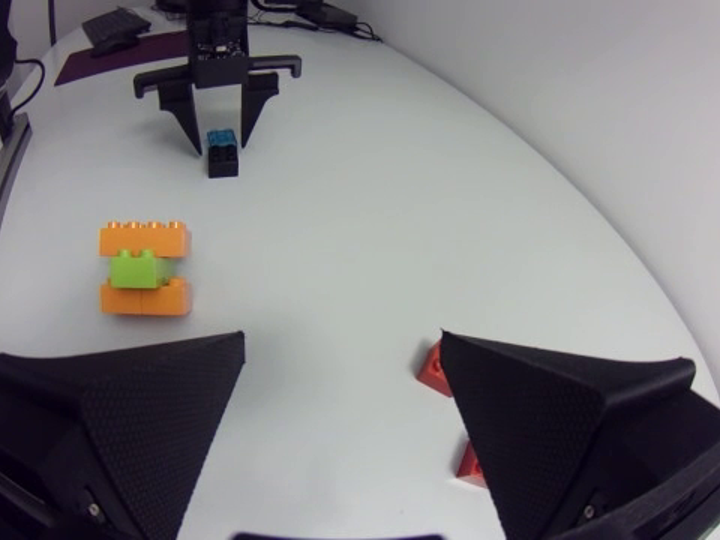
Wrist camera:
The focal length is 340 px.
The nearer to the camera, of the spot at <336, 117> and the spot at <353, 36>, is the spot at <336, 117>.
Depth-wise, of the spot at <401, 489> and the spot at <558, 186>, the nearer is the spot at <401, 489>.
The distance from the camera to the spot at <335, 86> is five hundred forty-five millimetres.
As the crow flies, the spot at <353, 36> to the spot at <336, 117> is six hundred eight millimetres.
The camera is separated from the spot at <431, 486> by one hundred ninety-four millimetres.
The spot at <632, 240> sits four hundred ninety-eight millimetres from the camera.
